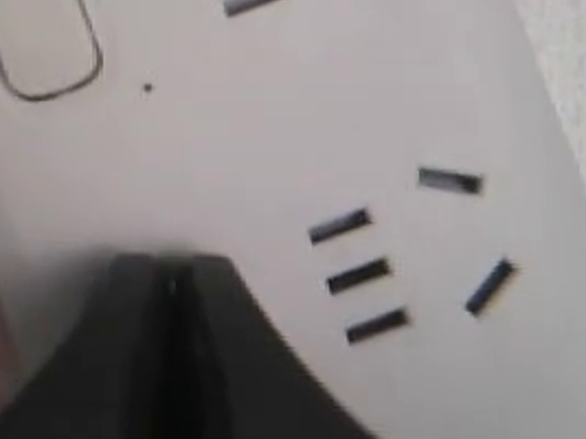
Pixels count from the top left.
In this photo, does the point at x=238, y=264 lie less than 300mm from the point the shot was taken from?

yes

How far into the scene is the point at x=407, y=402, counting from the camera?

13.5cm

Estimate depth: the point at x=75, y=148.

12.5cm

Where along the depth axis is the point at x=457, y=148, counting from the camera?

13.4cm

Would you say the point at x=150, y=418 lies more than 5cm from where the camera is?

yes

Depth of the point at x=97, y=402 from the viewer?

8.6cm

